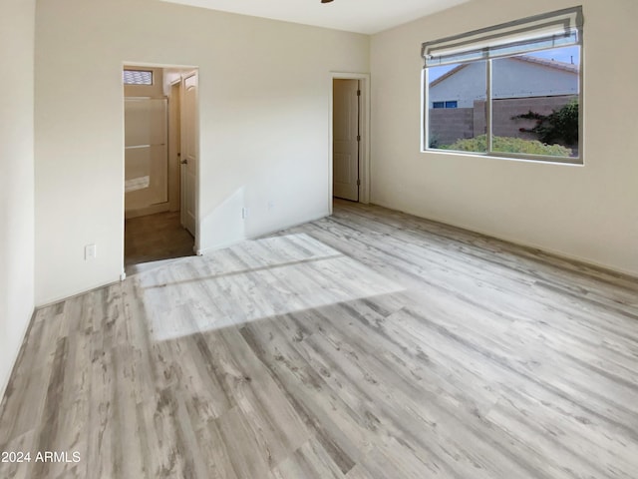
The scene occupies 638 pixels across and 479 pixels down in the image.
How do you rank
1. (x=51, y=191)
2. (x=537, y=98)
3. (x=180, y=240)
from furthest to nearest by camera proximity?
(x=180, y=240)
(x=537, y=98)
(x=51, y=191)

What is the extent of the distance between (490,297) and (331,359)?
158cm

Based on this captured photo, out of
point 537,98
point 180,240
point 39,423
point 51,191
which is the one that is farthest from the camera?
point 180,240

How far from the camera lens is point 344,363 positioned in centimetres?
227

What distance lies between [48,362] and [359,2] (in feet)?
14.5

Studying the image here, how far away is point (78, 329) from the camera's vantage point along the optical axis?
8.89 ft

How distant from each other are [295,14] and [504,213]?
11.2 ft

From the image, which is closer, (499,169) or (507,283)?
(507,283)

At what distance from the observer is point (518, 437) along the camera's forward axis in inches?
67.1

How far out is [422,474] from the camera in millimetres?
1521

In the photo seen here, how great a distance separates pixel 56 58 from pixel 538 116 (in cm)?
468

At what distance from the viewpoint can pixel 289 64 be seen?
16.1ft

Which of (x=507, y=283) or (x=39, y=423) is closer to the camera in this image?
(x=39, y=423)

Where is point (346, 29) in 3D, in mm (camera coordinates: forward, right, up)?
(5449, 390, 2982)

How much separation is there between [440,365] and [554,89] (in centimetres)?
340

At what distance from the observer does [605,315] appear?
2.79 meters

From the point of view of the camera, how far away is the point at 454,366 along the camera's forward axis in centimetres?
222

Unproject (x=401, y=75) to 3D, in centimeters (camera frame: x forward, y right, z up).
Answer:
(556, 119, 238)

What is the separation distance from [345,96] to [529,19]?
3.20 m

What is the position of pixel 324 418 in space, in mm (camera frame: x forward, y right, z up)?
(1830, 26, -854)

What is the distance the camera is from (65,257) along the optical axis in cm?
326

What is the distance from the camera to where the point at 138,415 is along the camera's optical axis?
1.85 metres
